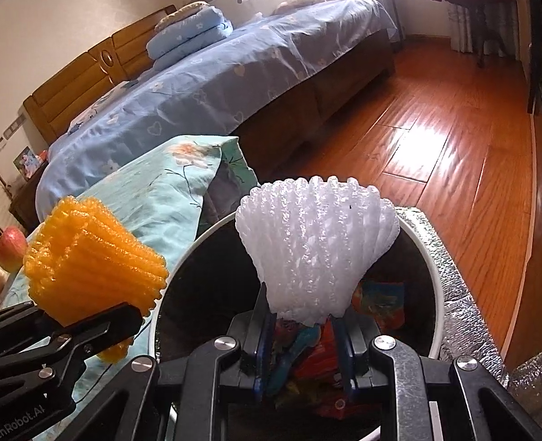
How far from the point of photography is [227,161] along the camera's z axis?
47.5 cm

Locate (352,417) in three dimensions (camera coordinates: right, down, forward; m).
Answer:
(0.069, 0.181, 0.200)

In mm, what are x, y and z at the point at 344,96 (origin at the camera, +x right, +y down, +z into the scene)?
(325, -564, 1148)

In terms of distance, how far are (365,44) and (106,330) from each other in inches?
57.54

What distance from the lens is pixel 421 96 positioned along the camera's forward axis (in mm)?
1136

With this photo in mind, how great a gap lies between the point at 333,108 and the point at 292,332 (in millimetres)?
1088

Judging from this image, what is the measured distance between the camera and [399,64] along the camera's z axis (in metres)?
1.49

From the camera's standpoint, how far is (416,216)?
17.54 inches

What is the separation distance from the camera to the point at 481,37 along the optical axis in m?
1.20

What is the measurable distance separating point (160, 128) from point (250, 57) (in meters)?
0.36

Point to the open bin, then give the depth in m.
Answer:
(437, 297), 0.127 m

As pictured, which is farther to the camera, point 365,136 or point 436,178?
point 365,136

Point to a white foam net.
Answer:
(317, 243)

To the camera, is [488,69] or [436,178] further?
[488,69]

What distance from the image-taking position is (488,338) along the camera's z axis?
0.27 metres

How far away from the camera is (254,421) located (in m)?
0.19

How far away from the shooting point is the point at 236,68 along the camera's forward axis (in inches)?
28.72

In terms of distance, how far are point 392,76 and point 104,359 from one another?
5.797 feet
